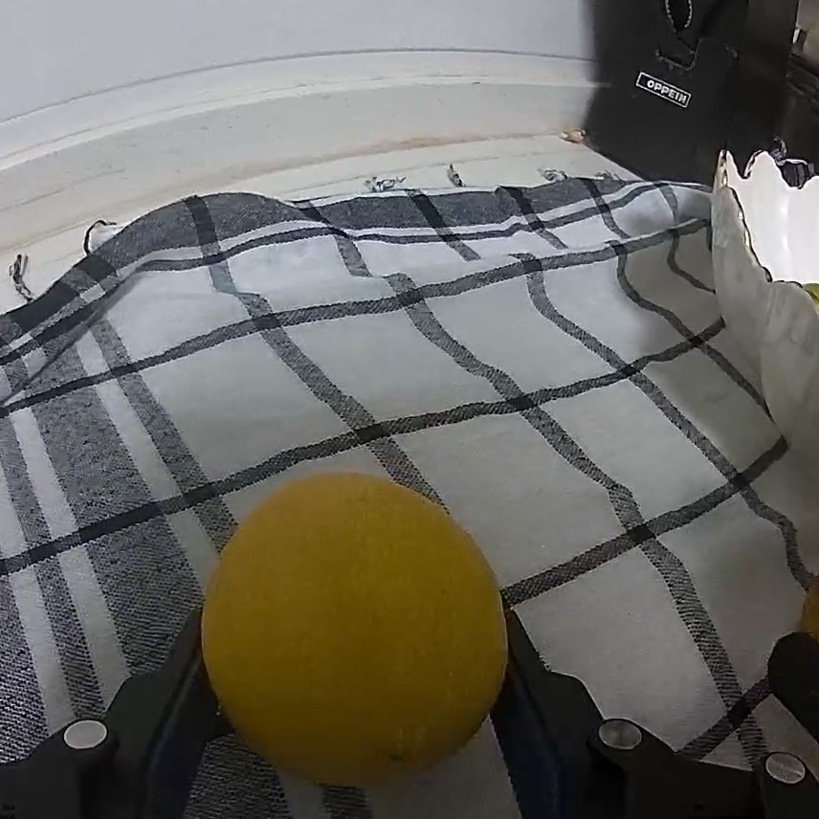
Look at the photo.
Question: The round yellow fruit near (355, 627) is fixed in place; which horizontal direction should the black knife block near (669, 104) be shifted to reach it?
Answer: left

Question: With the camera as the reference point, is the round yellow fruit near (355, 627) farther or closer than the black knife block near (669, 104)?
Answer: closer

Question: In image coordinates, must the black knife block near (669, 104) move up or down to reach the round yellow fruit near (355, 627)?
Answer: down

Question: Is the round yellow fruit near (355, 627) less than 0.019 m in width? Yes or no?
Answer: no

